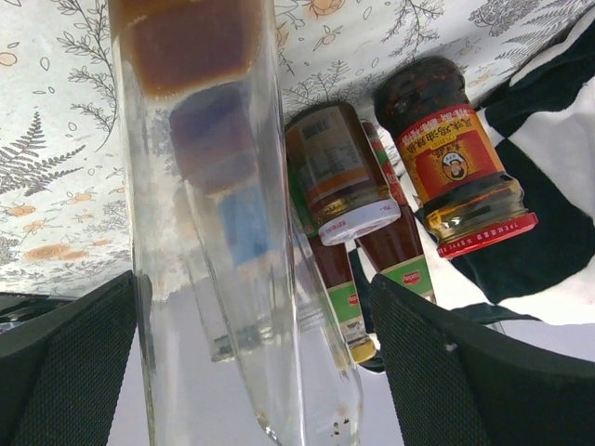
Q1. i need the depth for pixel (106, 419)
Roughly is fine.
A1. 11 centimeters

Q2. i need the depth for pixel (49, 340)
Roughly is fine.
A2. 8 centimeters

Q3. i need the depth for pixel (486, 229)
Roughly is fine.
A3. 27 centimeters

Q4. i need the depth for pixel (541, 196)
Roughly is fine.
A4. 44 centimeters

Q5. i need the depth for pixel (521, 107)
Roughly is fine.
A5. 40 centimeters

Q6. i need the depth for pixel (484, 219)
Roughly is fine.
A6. 27 centimeters

